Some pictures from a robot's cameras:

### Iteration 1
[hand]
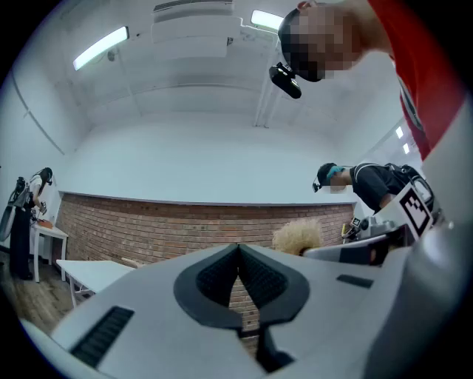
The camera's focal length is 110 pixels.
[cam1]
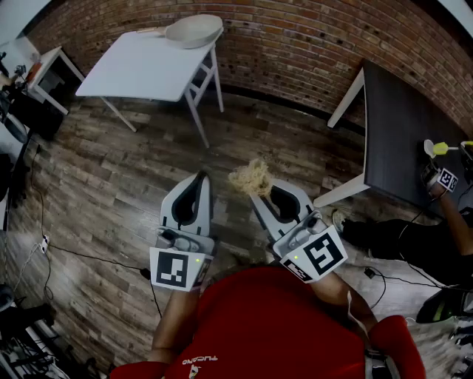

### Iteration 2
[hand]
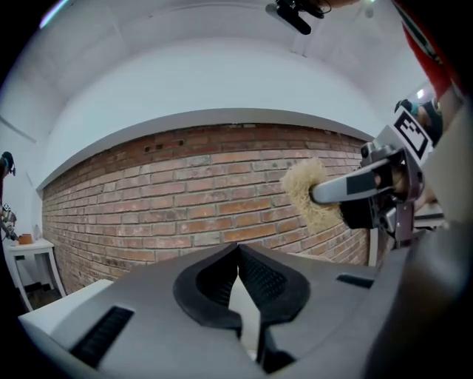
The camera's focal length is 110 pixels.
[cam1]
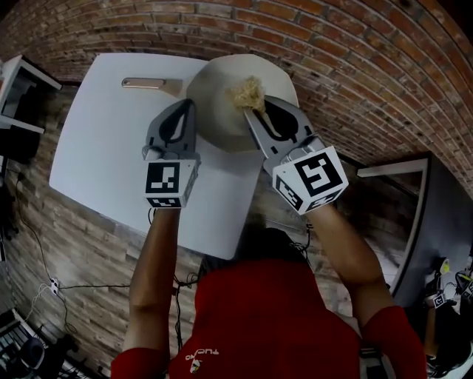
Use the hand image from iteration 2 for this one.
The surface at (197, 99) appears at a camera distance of 40 cm.
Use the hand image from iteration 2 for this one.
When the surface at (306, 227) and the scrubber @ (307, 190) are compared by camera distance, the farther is the surface at (306, 227).
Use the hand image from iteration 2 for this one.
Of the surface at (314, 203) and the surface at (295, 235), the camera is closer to the surface at (314, 203).
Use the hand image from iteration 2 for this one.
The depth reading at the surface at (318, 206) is 12 cm.
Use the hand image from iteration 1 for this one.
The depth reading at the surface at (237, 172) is 126 cm.
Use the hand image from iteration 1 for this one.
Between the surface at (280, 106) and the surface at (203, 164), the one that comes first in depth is the surface at (203, 164).
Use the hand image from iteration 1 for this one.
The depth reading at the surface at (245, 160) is 137 cm.
